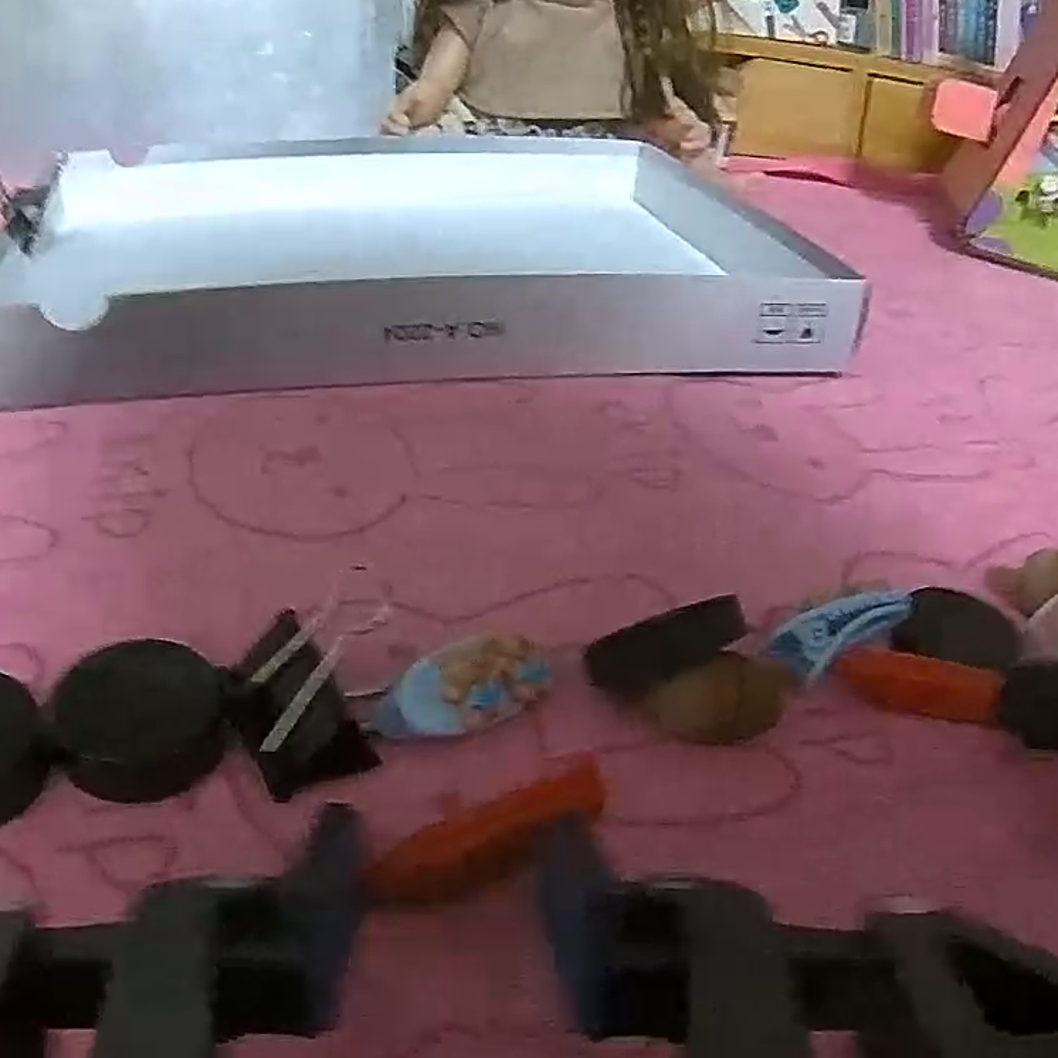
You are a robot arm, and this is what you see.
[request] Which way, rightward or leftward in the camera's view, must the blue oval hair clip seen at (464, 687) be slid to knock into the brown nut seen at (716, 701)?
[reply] Rightward
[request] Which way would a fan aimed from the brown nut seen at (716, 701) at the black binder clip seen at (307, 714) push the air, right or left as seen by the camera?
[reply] Left
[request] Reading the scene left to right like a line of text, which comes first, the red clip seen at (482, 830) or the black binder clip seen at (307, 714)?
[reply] The black binder clip
